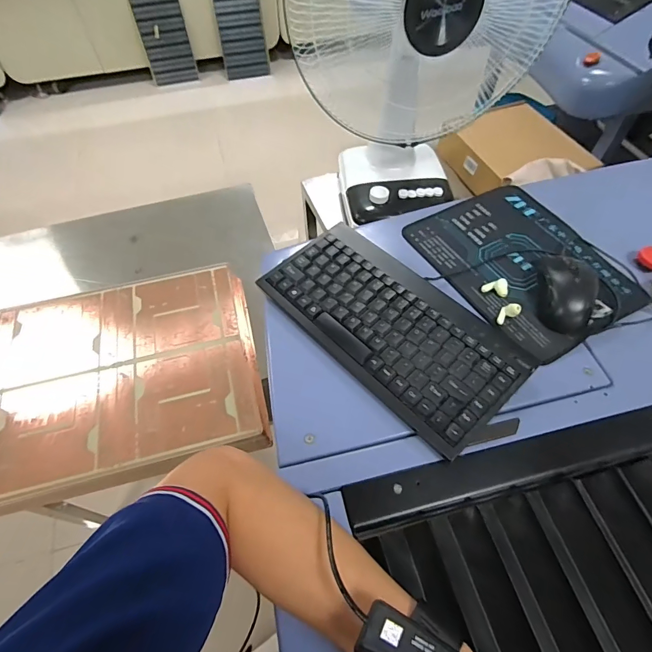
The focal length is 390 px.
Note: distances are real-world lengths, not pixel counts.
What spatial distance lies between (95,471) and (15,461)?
136 mm

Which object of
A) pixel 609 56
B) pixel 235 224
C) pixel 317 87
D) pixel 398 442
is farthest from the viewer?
pixel 317 87

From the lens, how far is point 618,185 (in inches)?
25.09

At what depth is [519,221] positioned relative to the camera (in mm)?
554

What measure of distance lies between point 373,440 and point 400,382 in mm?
64

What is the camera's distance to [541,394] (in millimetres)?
404

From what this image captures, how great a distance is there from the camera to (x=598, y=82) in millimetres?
1168

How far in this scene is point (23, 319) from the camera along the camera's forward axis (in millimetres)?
752

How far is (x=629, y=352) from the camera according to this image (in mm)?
434

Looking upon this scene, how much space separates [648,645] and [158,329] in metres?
0.769

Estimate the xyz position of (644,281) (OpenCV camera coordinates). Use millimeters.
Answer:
(425, -58, 523)

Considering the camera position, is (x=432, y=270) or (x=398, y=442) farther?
(x=432, y=270)

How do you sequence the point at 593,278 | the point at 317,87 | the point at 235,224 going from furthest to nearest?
the point at 317,87 > the point at 235,224 > the point at 593,278

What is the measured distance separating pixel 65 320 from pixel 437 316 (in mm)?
707

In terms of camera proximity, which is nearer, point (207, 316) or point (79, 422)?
point (79, 422)

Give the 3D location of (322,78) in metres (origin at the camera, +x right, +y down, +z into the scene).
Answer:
(-0.014, -0.980, 1.602)

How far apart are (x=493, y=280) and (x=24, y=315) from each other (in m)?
0.839

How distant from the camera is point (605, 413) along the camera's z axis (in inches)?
15.21

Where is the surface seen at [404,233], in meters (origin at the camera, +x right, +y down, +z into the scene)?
(0.109, -0.126, 0.543)

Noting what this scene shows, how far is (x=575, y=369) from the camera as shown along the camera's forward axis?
418 mm

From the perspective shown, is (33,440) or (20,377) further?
(20,377)

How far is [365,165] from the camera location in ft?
3.313

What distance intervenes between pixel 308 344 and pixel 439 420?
0.159m
